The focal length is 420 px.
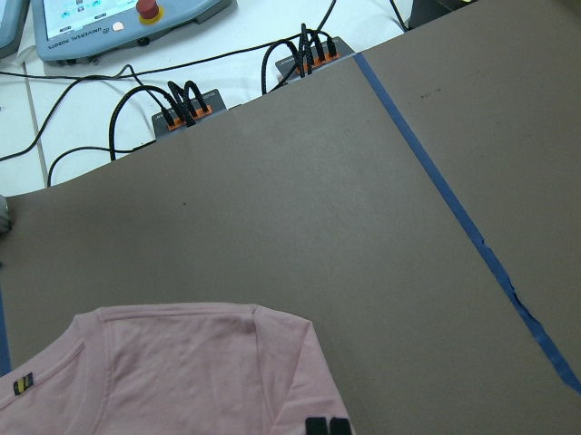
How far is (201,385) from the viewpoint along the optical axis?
323mm

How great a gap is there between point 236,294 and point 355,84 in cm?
23.5

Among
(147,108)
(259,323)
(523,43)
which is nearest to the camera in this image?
(259,323)

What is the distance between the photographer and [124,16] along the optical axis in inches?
23.65

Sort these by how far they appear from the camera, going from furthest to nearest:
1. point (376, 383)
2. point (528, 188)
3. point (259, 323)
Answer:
point (528, 188), point (259, 323), point (376, 383)

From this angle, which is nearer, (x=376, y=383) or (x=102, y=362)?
(x=376, y=383)

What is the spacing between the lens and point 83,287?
36.5 cm

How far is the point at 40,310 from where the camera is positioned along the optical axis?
36.2 centimetres

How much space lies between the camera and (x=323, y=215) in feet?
1.21

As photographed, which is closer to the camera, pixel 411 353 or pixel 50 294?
pixel 411 353

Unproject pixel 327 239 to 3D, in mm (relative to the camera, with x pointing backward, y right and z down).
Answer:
(-358, 30, 20)

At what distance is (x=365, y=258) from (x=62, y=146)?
43.9 cm

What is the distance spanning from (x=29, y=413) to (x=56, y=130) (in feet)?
1.24

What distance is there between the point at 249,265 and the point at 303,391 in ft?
0.36

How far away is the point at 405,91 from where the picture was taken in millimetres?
408

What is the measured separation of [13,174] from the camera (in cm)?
54.8

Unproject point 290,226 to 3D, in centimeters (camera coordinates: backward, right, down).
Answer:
(-36.7, -0.1, 0.9)

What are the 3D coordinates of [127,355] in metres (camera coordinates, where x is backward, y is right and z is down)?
(-0.338, -0.132, 0.113)

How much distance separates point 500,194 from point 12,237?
1.451 ft

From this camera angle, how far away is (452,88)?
40.2 centimetres

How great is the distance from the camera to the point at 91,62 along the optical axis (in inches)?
23.95

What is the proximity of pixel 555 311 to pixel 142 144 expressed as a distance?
0.48 meters

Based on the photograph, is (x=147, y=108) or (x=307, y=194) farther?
(x=147, y=108)
